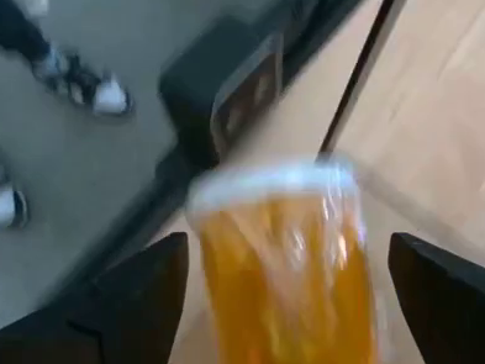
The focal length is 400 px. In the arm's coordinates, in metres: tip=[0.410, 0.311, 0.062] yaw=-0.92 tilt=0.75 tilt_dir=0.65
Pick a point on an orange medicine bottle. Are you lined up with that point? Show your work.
Orange medicine bottle: pixel (289, 288)
Going straight down, the gripper lands at: (294, 247)
Error right in the image ≈ -0.003 m
Error up in the image ≈ -0.013 m
Image right, in the arm's axes = (cos(yaw), sin(yaw)) = (cos(-0.92), sin(-0.92)) = (0.606, -0.796)
Image up, in the arm's axes = (-sin(yaw), cos(yaw)) = (0.796, 0.606)
Move = error right × image right + error up × image up = -0.003 × (0.606, -0.796) + (-0.013) × (0.796, 0.606) = (-0.012, -0.005) m
Goal = tip + move = (0.410, 0.311) + (-0.012, -0.005) = (0.398, 0.306) m
Length of the move = √((-0.012)² + (-0.005)²) = 0.013 m
Lined up (within 0.02 m)? 0.013 < 0.02, so yes
